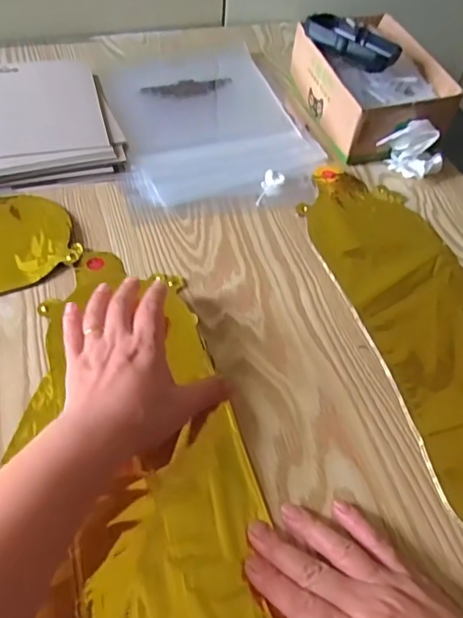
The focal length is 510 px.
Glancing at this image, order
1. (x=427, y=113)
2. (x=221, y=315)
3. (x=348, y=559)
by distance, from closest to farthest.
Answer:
(x=348, y=559) → (x=221, y=315) → (x=427, y=113)

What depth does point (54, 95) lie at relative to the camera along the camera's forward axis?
1.909 feet

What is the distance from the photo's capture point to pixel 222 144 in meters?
0.581

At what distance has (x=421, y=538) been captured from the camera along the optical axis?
13.49 inches

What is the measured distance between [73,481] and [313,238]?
0.326 meters

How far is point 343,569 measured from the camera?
1.009 ft

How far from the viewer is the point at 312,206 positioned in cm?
52.7

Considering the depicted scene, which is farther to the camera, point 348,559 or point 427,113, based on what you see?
point 427,113

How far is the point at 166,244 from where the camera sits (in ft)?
1.604

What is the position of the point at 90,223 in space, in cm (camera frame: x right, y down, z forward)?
(-13.8, -8.4, 49.7)

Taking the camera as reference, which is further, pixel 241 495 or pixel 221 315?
pixel 221 315

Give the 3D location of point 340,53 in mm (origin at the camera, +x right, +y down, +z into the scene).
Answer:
(123, -289, 580)

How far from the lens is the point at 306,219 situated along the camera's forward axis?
518 millimetres

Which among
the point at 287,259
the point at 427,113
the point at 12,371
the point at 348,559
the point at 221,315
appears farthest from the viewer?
the point at 427,113

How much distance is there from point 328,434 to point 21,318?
0.885ft

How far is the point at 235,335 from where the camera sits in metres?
0.428

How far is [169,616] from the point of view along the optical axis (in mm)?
302

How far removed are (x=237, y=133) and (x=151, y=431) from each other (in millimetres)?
394

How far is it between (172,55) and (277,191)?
0.291 metres

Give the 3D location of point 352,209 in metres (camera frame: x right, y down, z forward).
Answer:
(0.125, -0.103, 0.528)

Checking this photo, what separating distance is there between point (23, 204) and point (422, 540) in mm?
457

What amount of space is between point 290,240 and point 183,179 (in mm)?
137

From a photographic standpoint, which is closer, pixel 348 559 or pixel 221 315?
pixel 348 559
